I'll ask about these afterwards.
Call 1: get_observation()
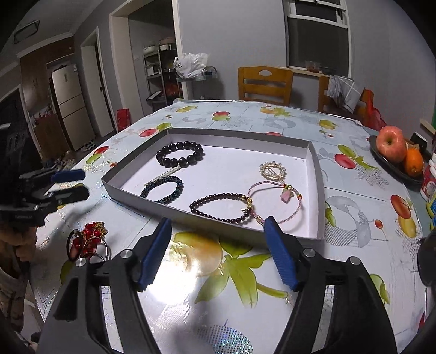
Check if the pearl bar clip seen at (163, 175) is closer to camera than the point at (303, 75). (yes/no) yes
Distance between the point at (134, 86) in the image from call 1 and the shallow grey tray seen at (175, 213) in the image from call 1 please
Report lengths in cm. 259.6
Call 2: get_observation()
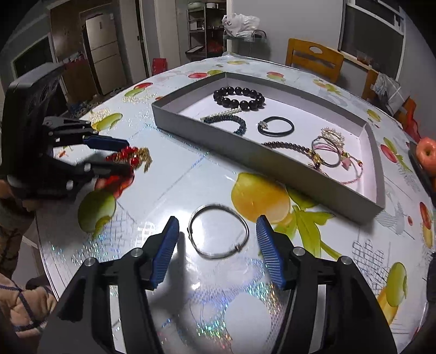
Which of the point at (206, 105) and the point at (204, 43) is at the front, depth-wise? point at (206, 105)
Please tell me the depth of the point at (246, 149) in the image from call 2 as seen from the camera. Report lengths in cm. 15.3
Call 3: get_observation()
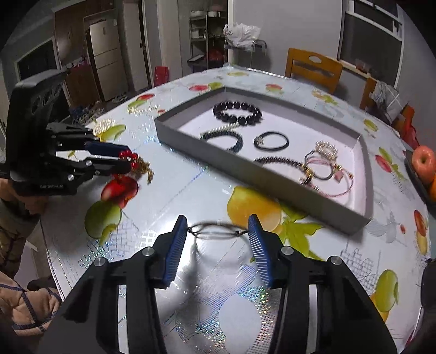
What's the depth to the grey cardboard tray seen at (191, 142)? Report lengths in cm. 19.4
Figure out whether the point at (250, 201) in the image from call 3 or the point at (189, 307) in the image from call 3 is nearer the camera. point at (189, 307) in the image from call 3
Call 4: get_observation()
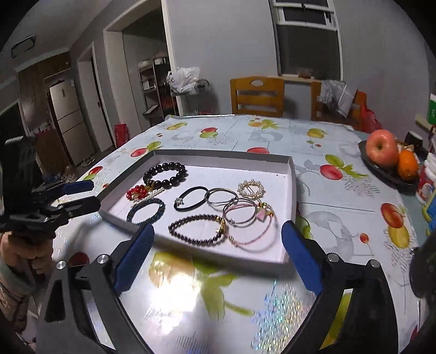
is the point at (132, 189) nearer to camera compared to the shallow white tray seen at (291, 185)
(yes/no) no
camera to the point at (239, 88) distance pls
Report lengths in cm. 114.2
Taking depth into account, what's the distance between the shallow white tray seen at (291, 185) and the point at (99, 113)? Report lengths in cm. 363.0
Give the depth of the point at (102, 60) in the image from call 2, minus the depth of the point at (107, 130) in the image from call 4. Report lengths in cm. -85.9
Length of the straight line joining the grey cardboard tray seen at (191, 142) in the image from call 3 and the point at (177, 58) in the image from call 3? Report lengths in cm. 254.6
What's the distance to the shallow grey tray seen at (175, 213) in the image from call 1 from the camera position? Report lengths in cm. 16.6
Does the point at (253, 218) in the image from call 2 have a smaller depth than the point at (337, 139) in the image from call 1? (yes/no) yes
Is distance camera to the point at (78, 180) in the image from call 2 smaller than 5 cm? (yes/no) no
